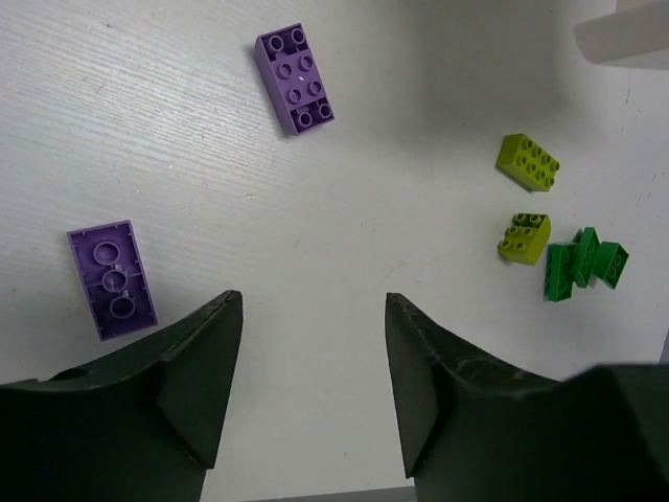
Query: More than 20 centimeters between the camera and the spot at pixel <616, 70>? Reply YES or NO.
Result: YES
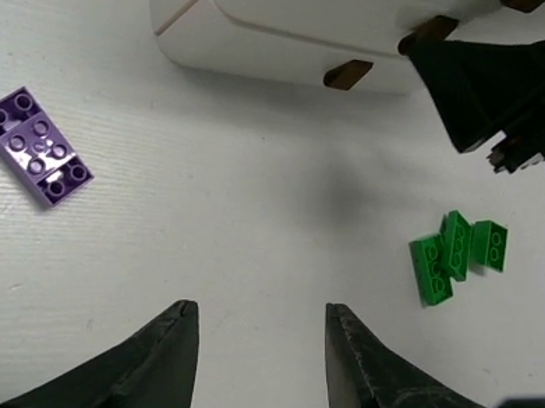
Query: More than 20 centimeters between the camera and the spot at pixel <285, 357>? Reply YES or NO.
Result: YES
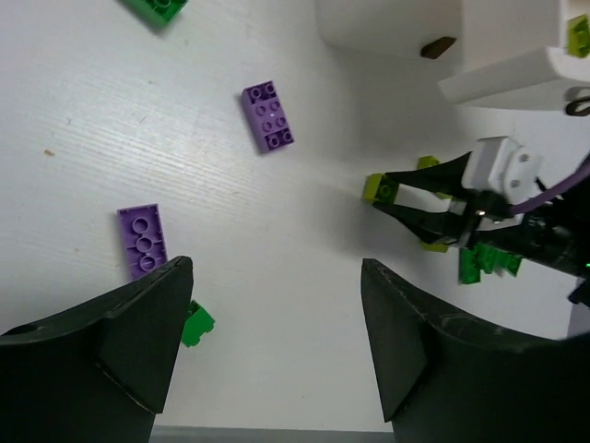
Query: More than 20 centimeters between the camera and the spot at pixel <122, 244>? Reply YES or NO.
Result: YES
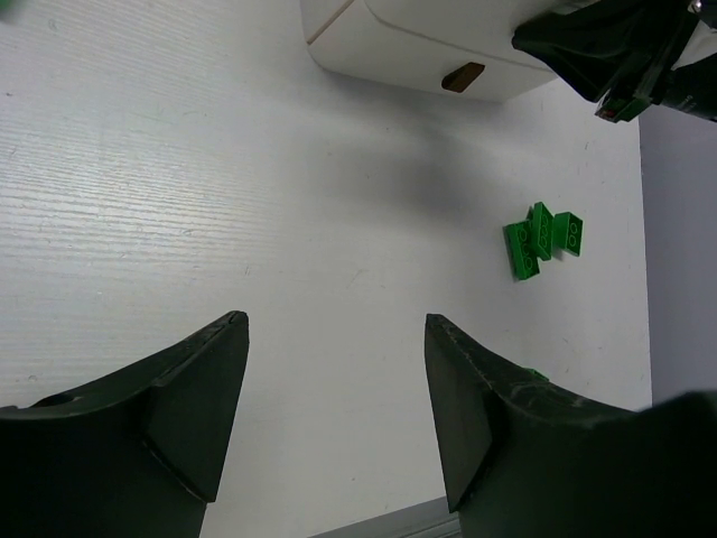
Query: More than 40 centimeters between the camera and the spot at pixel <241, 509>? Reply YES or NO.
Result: NO
